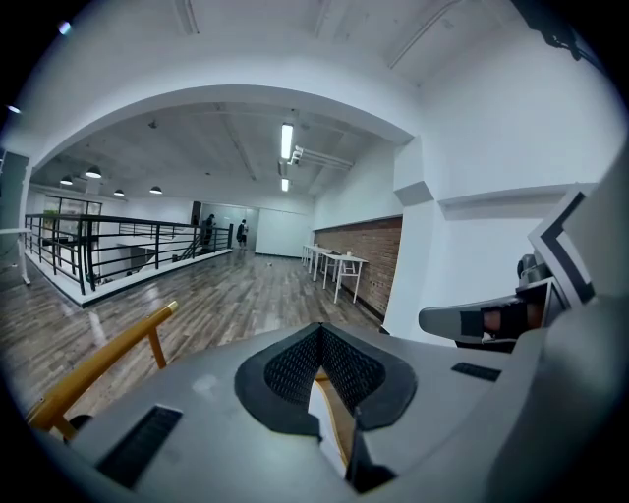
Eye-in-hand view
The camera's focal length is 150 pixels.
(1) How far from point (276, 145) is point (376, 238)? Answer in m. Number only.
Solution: 3.26
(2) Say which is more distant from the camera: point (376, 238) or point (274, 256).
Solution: point (274, 256)
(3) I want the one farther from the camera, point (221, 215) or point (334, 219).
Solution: point (221, 215)
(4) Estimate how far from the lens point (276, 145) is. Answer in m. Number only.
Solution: 3.19
